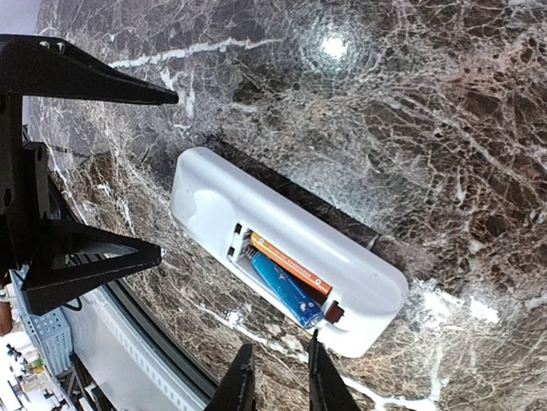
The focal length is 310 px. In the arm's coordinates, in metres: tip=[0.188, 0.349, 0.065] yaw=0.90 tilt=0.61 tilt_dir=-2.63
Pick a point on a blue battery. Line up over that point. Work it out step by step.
Blue battery: pixel (280, 281)
Spot straight below the gripper: (318, 318)
Gap right in the picture ≈ -0.022 m
Gap up in the picture ≈ 0.008 m
Picture right, in the arm's axes = (cos(yaw), sin(yaw)) = (cos(0.90), sin(0.90)) = (0.622, 0.783)
Picture up, in the arm's axes = (-sin(yaw), cos(yaw)) = (-0.783, 0.622)
Move = gap right × picture right + gap up × picture up = -0.022 × (0.622, 0.783) + 0.008 × (-0.783, 0.622) = (-0.020, -0.012) m
Target = tip + move = (0.188, 0.349) + (-0.020, -0.012) = (0.168, 0.337) m
Distance to move = √((-0.020)² + (-0.012)²) = 0.023 m
Lined up already (within 0.02 m)? 0.023 ≥ 0.02, so no
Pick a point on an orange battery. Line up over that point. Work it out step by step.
Orange battery: pixel (293, 267)
Spot straight below the gripper: (318, 318)
Gap right in the picture ≈ -0.017 m
Gap up in the picture ≈ 0.015 m
Picture right, in the arm's axes = (cos(yaw), sin(yaw)) = (cos(0.90), sin(0.90)) = (0.622, 0.783)
Picture up, in the arm's axes = (-sin(yaw), cos(yaw)) = (-0.783, 0.622)
Move = gap right × picture right + gap up × picture up = -0.017 × (0.622, 0.783) + 0.015 × (-0.783, 0.622) = (-0.022, -0.004) m
Target = tip + move = (0.188, 0.349) + (-0.022, -0.004) = (0.166, 0.345) m
Distance to move = √((-0.022)² + (-0.004)²) = 0.022 m
Lined up already (within 0.02 m)? 0.022 ≥ 0.02, so no
